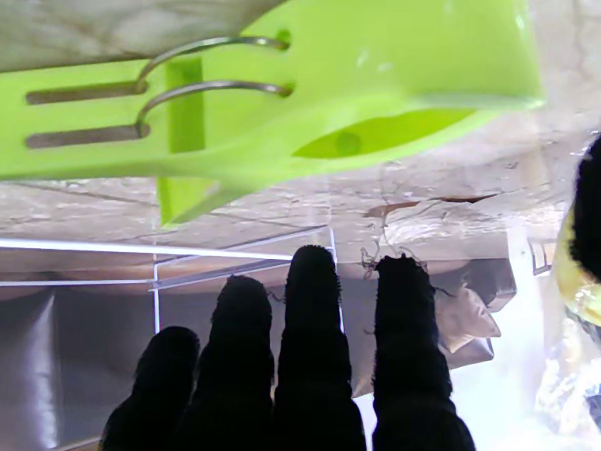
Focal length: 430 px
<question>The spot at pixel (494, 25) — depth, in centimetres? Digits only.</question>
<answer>9.3</answer>
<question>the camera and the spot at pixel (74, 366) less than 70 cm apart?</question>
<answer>yep</answer>
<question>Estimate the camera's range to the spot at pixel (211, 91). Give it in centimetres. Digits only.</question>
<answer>10.3</answer>
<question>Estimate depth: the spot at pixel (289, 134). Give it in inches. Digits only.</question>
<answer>3.9</answer>
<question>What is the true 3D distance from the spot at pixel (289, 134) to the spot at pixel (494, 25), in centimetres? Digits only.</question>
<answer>4.9</answer>
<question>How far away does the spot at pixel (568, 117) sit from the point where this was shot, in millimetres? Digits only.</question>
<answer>184</answer>
